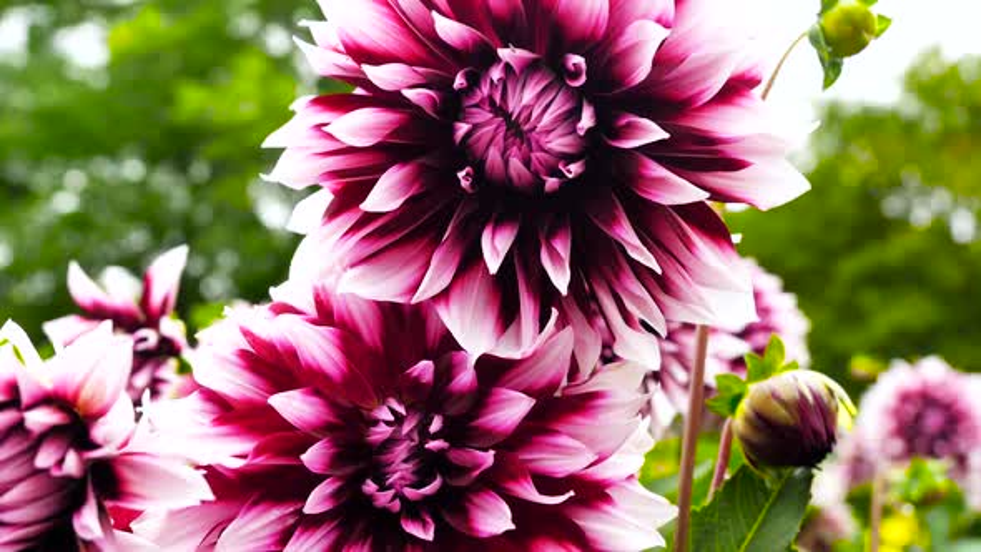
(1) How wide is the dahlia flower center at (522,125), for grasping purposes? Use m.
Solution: 0.045 metres
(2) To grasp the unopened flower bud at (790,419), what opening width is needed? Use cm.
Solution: 3.3 centimetres
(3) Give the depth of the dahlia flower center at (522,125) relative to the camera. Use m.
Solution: 0.507 metres
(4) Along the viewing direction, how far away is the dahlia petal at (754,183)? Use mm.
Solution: 506 millimetres
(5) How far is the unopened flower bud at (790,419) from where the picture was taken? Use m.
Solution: 0.557 metres
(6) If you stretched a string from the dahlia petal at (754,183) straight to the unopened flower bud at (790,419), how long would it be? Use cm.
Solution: 9.4 centimetres
